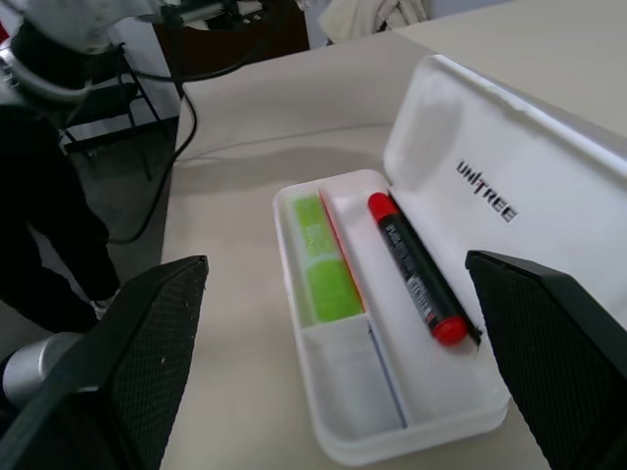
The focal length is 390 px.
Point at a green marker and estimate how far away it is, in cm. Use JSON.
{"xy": [334, 294], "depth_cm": 21.5}
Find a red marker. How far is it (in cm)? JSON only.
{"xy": [449, 330], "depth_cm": 18.8}
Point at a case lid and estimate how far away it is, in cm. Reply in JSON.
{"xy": [491, 175], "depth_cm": 19.7}
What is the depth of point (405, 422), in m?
0.17
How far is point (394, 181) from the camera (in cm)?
29.1
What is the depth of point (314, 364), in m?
0.20
